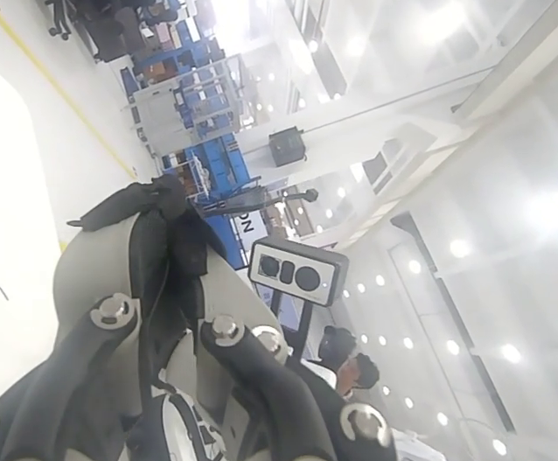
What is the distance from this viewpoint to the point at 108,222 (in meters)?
0.109

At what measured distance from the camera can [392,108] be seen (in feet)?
19.624

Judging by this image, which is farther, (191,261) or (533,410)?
(533,410)

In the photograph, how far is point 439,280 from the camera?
660.4cm

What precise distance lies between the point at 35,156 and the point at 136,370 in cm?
70.6

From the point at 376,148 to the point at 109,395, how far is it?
20.662ft

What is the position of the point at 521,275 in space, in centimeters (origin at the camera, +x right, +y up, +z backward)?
(264.4, -50.8, -542.1)

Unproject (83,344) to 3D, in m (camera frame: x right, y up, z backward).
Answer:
(-0.042, -0.025, -0.076)

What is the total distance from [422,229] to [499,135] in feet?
5.878

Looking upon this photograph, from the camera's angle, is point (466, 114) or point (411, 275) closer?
point (466, 114)

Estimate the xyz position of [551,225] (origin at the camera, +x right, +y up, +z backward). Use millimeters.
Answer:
(2716, 65, -5021)

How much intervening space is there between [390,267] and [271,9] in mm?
4668

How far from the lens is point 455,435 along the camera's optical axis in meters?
6.862

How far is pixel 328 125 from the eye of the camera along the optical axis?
19.333ft

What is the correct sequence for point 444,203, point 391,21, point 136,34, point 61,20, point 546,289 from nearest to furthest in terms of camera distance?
point 61,20 → point 136,34 → point 546,289 → point 391,21 → point 444,203

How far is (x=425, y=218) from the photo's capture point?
6710 millimetres

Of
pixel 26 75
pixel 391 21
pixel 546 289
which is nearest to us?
pixel 26 75

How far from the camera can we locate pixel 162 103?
17.613ft

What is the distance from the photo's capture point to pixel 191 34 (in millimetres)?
5660

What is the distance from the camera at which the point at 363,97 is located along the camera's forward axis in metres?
5.900

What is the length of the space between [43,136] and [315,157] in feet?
14.191

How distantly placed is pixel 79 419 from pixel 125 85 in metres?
6.101

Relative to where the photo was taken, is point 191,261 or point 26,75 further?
point 26,75
